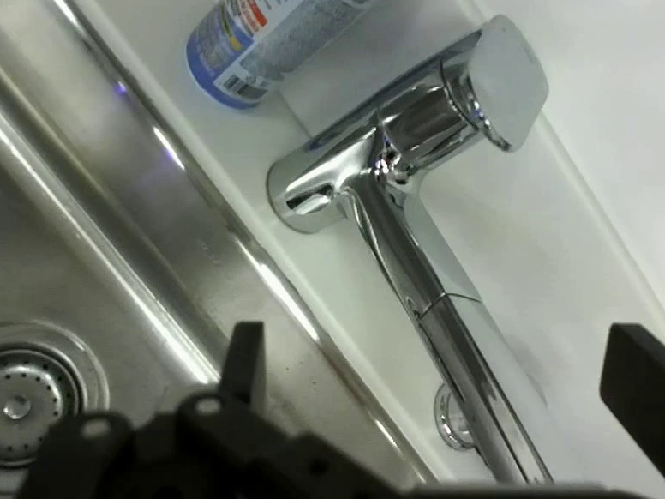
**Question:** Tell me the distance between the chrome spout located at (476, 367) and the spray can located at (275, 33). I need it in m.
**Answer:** 0.228 metres or so.

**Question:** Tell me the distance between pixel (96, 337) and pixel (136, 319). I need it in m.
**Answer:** 0.033 metres or so.

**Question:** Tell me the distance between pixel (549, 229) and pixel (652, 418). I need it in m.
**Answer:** 0.322 metres or so.

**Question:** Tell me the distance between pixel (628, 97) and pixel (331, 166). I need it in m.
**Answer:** 0.188 metres or so.

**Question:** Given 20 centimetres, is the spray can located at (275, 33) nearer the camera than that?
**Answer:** No.

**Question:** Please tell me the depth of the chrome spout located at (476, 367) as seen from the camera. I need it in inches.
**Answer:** Looks like 12.6 inches.

